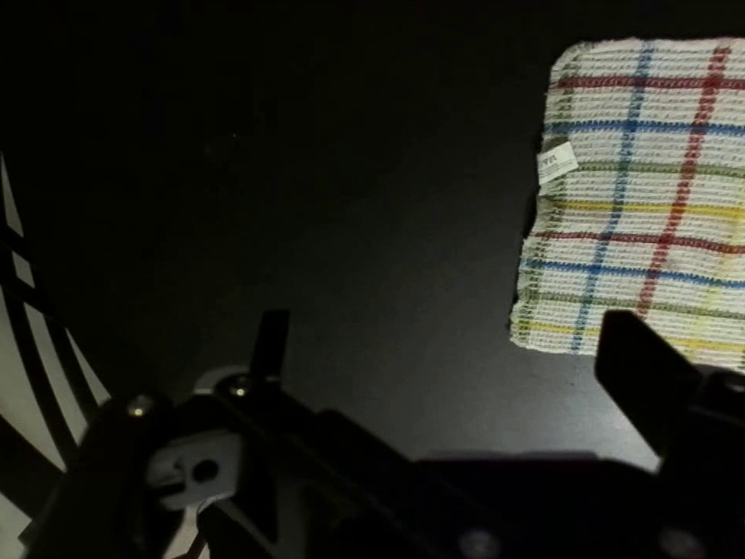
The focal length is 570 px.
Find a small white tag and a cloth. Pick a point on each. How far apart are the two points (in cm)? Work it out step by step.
Small white tag: at (555, 161), depth ≈ 40.7 cm
Cloth: at (683, 234), depth ≈ 41.7 cm
Offset in the image plane ≈ 11.0 cm
Depth offset = 41.7 - 40.7 = 1.0 cm
Straight-line distance = √(offset in the image plane² + depth offset²) = √(11.0² + 1.0²) = 11.0 cm
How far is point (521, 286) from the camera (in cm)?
46.4
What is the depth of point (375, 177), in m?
0.452
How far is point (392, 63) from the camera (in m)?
0.409
